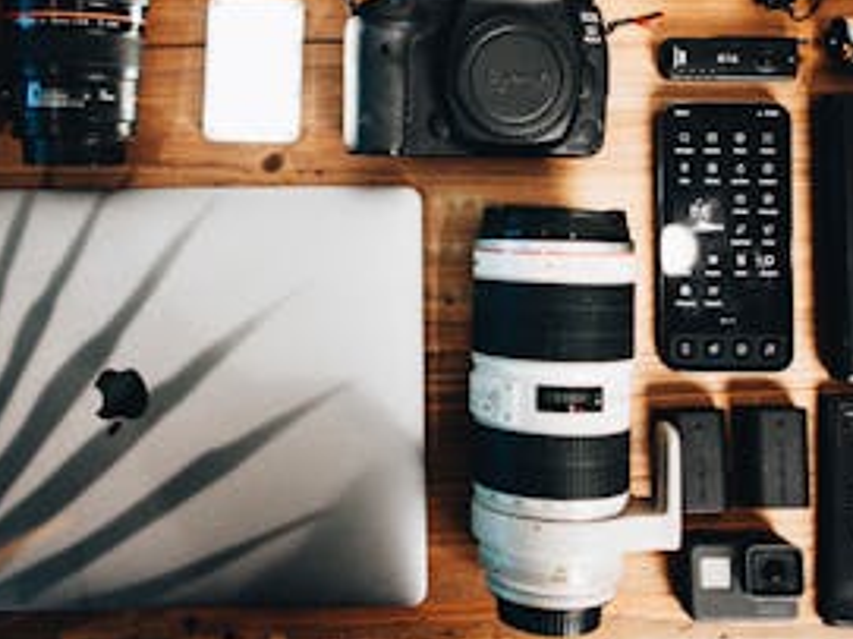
Work out how far point (429, 231) is from the camera's viewpoint. No need to be exact. Say it as you would aloud. eighty-four centimetres
What's the distance from my viewpoint to the zoom lens at (549, 407)? No need to be exact. Say it as you would aloud. seventy-six centimetres
From the viewpoint of this shot, is point (146, 347) under 150 centimetres away? yes
What's the distance to point (838, 111) from the camera position? No need to be exact. Say it as you would aloud. eighty-two centimetres
what depth is point (45, 143) at
No need to be exact. Say it as you would aloud. seventy-eight centimetres
